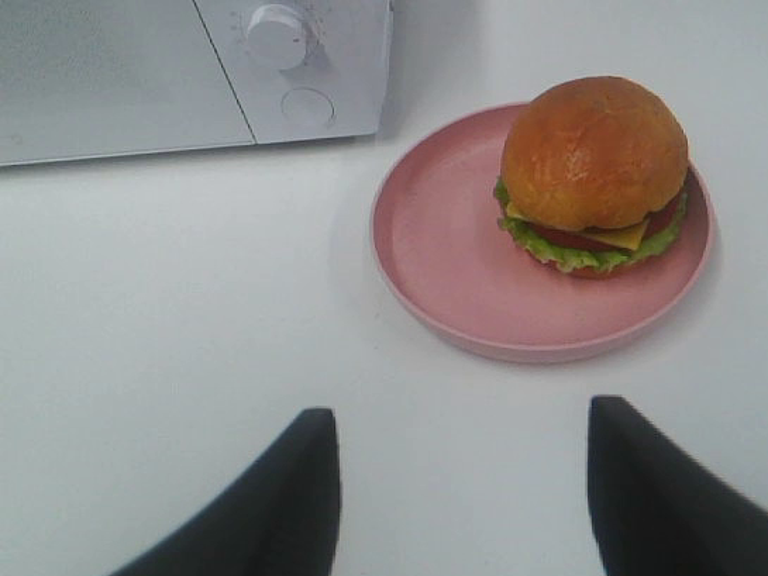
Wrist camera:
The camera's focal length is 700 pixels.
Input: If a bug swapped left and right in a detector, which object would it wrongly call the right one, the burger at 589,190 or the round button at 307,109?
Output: the round button
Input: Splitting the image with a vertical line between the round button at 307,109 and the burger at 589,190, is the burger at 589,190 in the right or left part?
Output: right
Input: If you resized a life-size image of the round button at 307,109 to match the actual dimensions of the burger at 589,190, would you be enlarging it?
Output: yes
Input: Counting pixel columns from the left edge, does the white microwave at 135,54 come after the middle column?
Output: no
